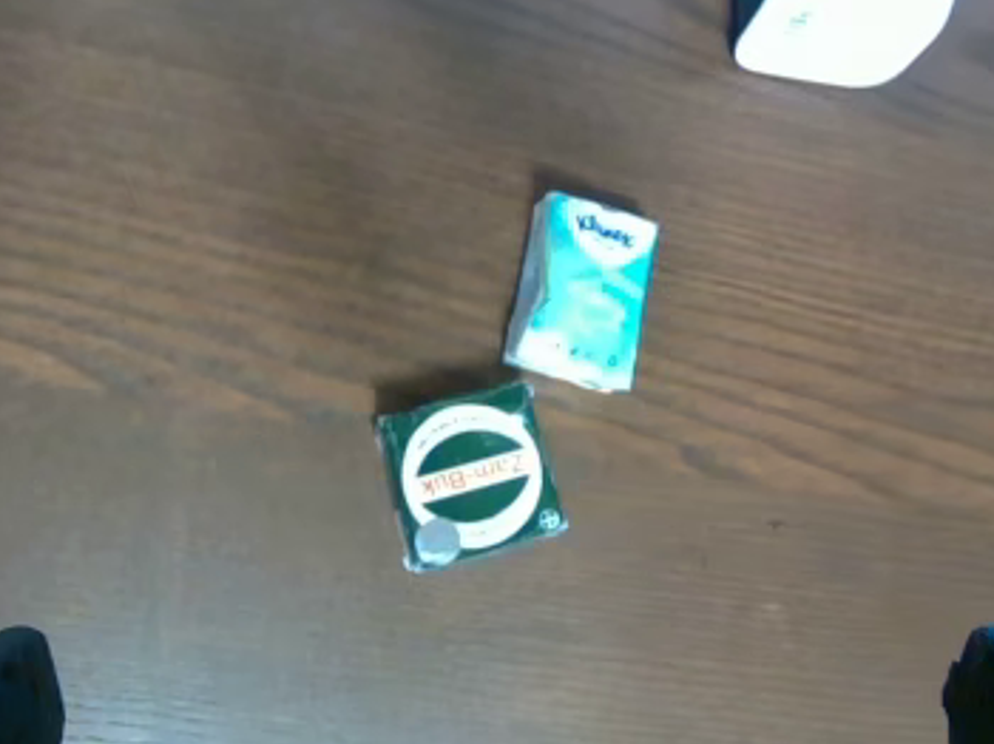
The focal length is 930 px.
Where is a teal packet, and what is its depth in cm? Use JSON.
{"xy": [586, 274], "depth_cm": 38.0}
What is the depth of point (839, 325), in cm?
44.1
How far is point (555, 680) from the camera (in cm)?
37.9
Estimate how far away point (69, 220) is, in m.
0.371
